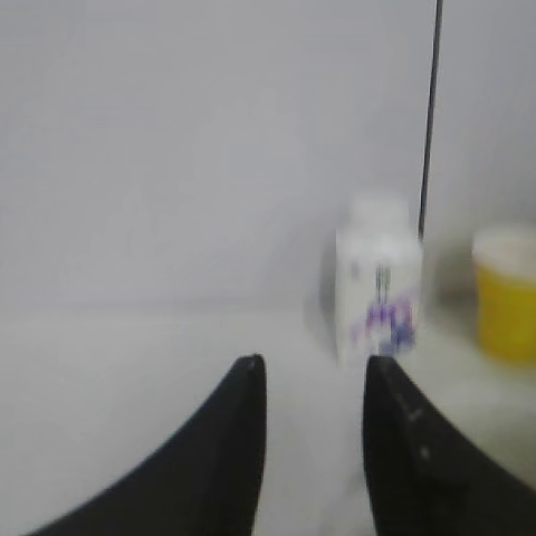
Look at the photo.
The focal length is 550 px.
From the wrist camera view, how far is the bottle from the fingertips? Answer in mm.

248mm

